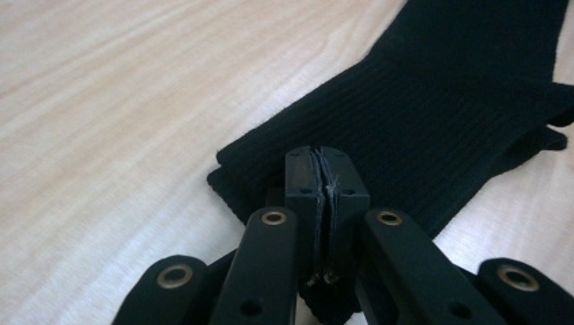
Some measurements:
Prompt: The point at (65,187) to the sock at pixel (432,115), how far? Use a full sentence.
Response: The sock at pixel (432,115) lies at a distance from the point at (65,187) of about 6.0 inches.

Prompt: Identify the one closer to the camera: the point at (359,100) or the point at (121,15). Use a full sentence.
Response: Of the point at (121,15) and the point at (359,100), the one nearer the lens is the point at (359,100).

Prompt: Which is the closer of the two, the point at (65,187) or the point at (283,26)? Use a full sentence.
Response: Looking at the point at (65,187) and the point at (283,26), the camera sits closer to the point at (65,187).

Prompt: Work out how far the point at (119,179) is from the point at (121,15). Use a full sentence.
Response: From the point at (119,179) to the point at (121,15) it is 4.1 inches.

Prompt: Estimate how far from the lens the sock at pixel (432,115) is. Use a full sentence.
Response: The depth at the sock at pixel (432,115) is 4.7 inches.

